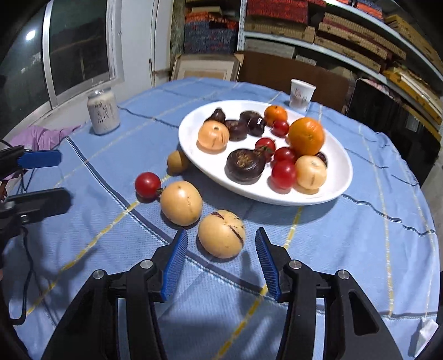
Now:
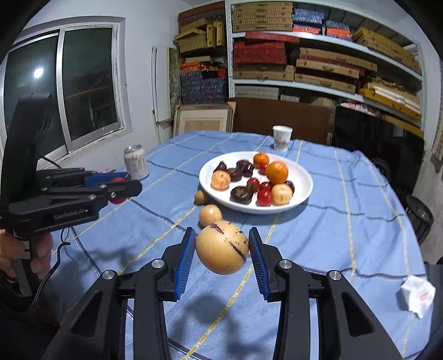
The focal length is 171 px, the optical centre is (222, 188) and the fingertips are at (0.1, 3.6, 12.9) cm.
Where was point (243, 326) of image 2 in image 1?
out of view
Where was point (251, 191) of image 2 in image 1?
[262, 159]
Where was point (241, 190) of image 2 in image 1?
[247, 156]
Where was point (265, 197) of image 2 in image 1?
[287, 174]
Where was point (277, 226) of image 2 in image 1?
[299, 228]
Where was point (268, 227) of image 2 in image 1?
[285, 230]
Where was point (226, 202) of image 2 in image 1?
[216, 178]
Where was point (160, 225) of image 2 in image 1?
[110, 205]
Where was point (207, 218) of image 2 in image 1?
[177, 205]
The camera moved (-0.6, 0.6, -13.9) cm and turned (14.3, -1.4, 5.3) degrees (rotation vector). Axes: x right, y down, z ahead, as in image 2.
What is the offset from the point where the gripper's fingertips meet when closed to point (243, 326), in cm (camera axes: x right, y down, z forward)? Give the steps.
Same point in image 1: out of view, so can't triangulate
Depth by eye ≈ 14.6 cm
Right of the camera ≈ 2.3 cm
Down from the camera ≈ 15.5 cm
From the fingertips = (right, down, depth) - fingertips = (2.3, 15.5, 14.6) - (0.1, 3.6, 12.9) = (2.2, 11.9, 1.7) cm
Between the fingers? no
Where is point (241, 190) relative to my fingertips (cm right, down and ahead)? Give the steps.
Same point in image 1: (247, 156)
Lens distortion: small
Corrected for the turn = (247, 156) rotated by (-14.3, 1.4, -5.3) degrees = (250, 197)
Shift in x = 250 - 241 = 9 px, too small to triangulate
Depth by eye ≈ 32.8 cm
Right of the camera ≈ 3.7 cm
Down from the camera ≈ 0.2 cm
From the fingertips = (right, down, depth) - fingertips = (3.7, 0.2, 32.8) - (0.1, 3.6, 12.9) = (3.6, -3.4, 19.9) cm
Between the fingers? no
